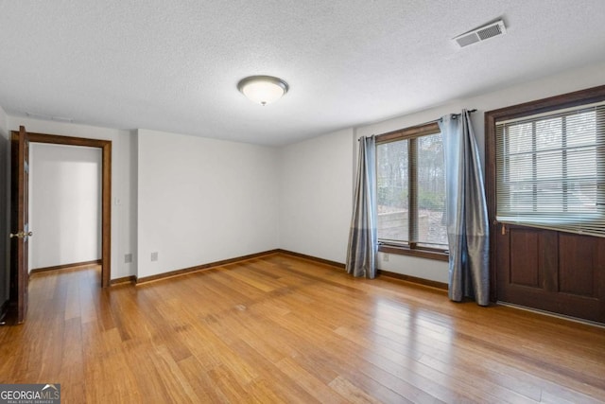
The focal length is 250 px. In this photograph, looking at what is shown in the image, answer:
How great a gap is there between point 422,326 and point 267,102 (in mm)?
2773

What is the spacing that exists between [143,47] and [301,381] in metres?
2.70

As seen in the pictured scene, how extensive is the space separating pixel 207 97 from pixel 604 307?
450 centimetres

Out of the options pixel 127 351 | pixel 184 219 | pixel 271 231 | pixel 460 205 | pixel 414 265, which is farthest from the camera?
pixel 271 231

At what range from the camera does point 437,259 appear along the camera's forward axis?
3.37 meters

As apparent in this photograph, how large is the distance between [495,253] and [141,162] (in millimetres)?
5120

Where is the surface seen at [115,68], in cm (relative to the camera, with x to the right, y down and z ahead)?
(-162, -116, 213)

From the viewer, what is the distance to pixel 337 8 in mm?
1492

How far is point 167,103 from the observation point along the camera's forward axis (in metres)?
2.93

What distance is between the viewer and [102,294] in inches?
133

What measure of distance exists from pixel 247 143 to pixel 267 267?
2.61 metres

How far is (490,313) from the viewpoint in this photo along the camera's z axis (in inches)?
105

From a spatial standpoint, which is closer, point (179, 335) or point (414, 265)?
point (179, 335)

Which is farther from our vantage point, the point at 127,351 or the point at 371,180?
the point at 371,180

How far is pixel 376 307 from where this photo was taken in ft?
9.37

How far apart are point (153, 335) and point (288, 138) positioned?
3803mm

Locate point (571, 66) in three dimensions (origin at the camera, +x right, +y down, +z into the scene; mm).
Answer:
(2527, -1270, 2305)

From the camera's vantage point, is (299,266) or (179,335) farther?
(299,266)

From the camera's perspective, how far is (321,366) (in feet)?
6.08

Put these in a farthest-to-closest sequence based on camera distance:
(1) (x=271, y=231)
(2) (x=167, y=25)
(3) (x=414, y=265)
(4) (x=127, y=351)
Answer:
(1) (x=271, y=231)
(3) (x=414, y=265)
(4) (x=127, y=351)
(2) (x=167, y=25)

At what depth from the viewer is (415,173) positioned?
364 centimetres

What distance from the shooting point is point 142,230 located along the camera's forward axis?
3930 mm

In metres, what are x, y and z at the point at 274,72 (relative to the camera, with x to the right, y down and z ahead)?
(-0.26, -1.19, 2.25)
